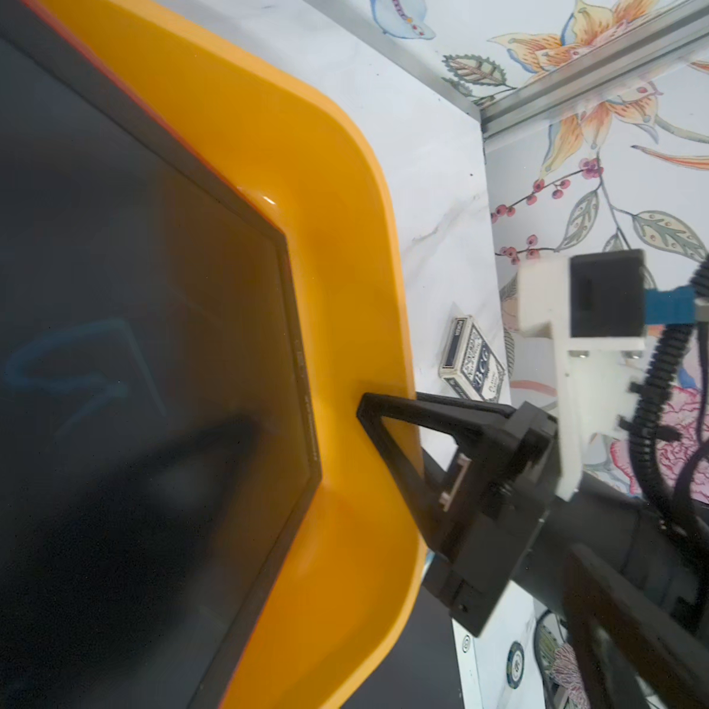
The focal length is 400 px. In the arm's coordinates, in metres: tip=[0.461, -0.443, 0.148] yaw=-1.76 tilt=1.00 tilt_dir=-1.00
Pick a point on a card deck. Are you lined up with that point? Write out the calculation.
Card deck: at (472, 358)
Spot straight below the gripper: (153, 495)
Error right in the picture ≈ 0.270 m
Error up in the picture ≈ 0.080 m
Picture right, in the arm's axes = (cos(yaw), sin(yaw)) = (cos(-1.76), sin(-1.76)) = (-0.188, -0.982)
Picture up, in the arm's axes = (-sin(yaw), cos(yaw)) = (0.982, -0.188)
Move = error right × picture right + error up × picture up = 0.270 × (-0.188, -0.982) + 0.080 × (0.982, -0.188) = (0.028, -0.280) m
New position = tip + move = (0.461, -0.443) + (0.028, -0.280) = (0.489, -0.723) m
Length of the move = √(0.028² + (-0.280)²) = 0.281 m
Lined up (within 0.02 m)? 0.281 ≥ 0.02, so no
